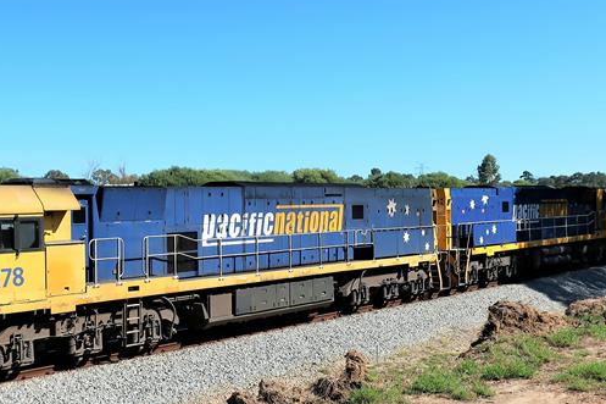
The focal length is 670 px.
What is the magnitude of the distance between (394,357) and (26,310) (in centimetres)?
704

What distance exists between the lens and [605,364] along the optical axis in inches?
451

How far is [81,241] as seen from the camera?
13099mm

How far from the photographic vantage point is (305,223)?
60.8 feet

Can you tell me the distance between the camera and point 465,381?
11.0 meters

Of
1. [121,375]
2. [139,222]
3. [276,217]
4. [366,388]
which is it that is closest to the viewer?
[366,388]

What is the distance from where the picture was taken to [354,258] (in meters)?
20.2

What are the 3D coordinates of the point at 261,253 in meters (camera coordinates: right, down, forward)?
(-1.04, 1.28, 16.88)

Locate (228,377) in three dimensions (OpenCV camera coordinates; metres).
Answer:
(-1.34, 3.14, 12.17)

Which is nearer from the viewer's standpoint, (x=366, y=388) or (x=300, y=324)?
(x=366, y=388)

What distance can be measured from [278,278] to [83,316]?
544 centimetres

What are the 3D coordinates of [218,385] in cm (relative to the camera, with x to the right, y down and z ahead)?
(-146, 317, 1179)

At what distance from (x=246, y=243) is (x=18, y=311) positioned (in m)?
6.29

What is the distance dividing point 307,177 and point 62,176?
119ft

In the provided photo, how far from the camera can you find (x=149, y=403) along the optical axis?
10713mm

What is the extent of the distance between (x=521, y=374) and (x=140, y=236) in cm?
800

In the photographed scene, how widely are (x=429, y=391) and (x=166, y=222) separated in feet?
23.3

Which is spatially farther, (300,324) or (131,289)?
(300,324)

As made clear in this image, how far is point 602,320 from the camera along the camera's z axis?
16.1m

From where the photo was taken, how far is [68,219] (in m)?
12.8

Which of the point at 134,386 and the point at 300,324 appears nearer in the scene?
the point at 134,386

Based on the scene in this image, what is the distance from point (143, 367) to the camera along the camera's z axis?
1256 cm

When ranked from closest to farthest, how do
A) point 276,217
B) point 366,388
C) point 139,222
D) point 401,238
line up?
point 366,388
point 139,222
point 276,217
point 401,238
